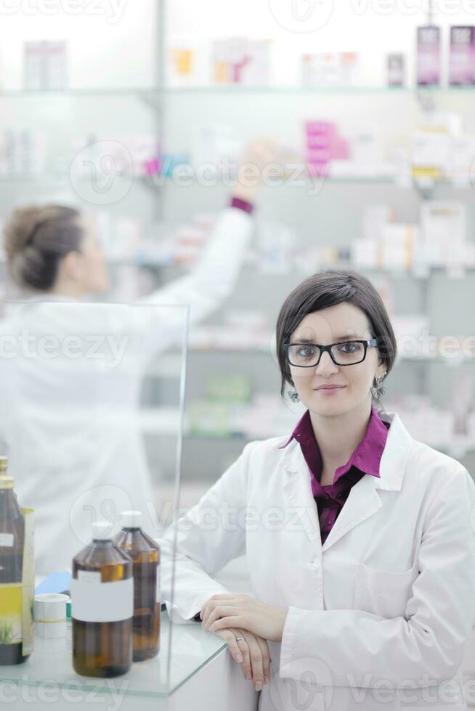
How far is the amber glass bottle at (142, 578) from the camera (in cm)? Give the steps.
Edge pixels: (131, 511), (153, 658)
Real size ≈ 22.7 cm
Size in the image = √((153 − 131)² + (658 − 511)²) = 149 px
Focal length ≈ 860 px
Distance = focal length × real size / size in the image = 860 × 22.7 / 149 = 131.0 cm
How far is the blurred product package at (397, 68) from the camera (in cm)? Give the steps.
Edge pixels: (396, 53), (395, 88)
Real size ≈ 15.3 cm
Size in the image = √((396 − 395)² + (88 − 53)²) = 35 px
Distance = focal length × real size / size in the image = 860 × 15.3 / 35 = 375.9 cm
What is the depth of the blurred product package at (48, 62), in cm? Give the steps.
Edge pixels: (45, 40), (45, 91)
Real size ≈ 23.8 cm
Size in the image = 91 − 40 = 51 px
Distance = focal length × real size / size in the image = 860 × 23.8 / 51 = 401.3 cm
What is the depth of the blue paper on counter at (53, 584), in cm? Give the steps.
Edge pixels: (35, 585), (70, 584)
Real size ≈ 6.6 cm
Size in the image = √((70 − 35)² + (585 − 584)²) = 35 px
Distance = focal length × real size / size in the image = 860 × 6.6 / 35 = 162.2 cm
